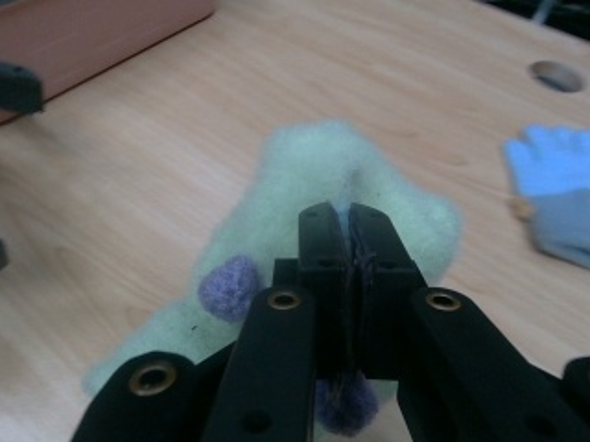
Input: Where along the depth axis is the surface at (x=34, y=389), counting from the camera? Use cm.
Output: ~18.6 centimeters
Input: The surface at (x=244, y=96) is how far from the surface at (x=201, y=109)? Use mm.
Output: ~36 millimeters
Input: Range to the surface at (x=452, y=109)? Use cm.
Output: ~32.7 centimeters
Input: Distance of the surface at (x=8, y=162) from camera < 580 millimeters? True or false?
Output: True
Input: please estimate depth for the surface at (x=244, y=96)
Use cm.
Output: ~31.9 centimeters
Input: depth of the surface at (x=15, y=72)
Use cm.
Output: ~20.5 centimeters
